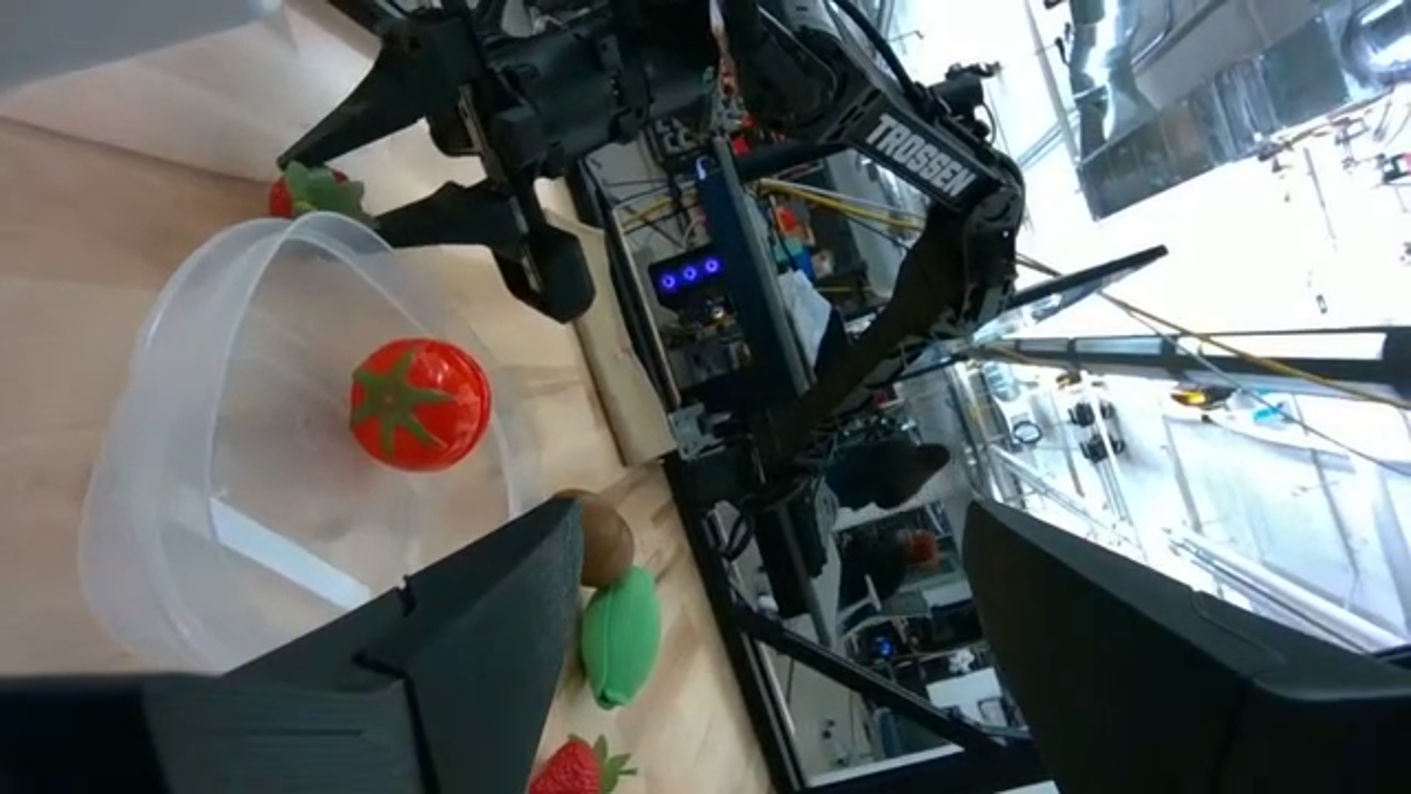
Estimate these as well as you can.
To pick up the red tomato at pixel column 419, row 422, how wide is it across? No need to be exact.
~5 cm.
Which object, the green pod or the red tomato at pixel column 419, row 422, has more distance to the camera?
The green pod.
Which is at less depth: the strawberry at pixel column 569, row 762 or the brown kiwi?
The strawberry.
